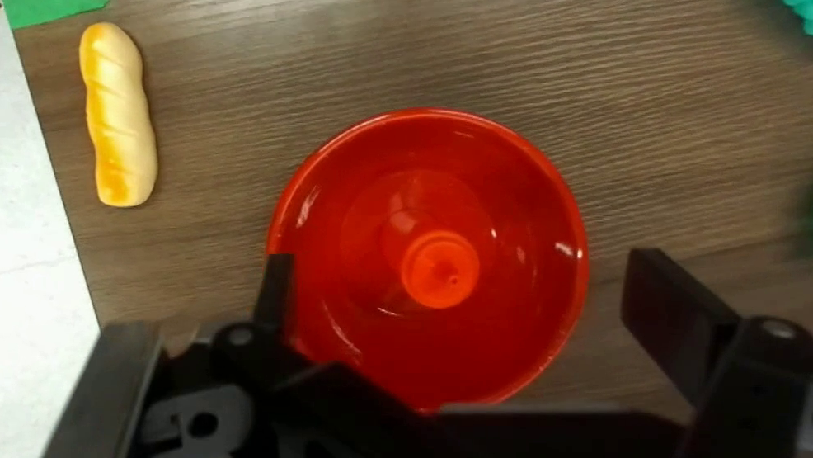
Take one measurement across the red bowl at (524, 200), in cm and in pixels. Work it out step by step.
True size ≈ 15.7 cm
Edges: (288, 185), (576, 323)
Apparent size = sqrt((576 - 288)^2 + (323 - 185)^2) = 319 px
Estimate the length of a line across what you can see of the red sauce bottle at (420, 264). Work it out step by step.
True size ≈ 3.4 cm
Edges: (401, 284), (454, 231)
Apparent size = sqrt((454 - 401)^2 + (284 - 231)^2) = 75 px
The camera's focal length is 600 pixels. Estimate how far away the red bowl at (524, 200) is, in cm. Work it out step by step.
Depth = focal length * true size / apparent size = 600 * 15.7 / 319 = 29.5 cm
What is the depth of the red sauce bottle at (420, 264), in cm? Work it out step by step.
Depth = focal length * true size / apparent size = 600 * 3.4 / 75 = 27.2 cm
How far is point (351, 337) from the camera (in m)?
0.352
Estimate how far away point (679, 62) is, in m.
0.335
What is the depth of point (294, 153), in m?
0.347
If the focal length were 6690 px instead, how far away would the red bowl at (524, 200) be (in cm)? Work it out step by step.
Depth = focal length * true size / apparent size = 6690 * 15.7 / 319 = 329.3 cm
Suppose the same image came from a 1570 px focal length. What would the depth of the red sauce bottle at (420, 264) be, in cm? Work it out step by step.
Depth = focal length * true size / apparent size = 1570 * 3.4 / 75 = 71.2 cm
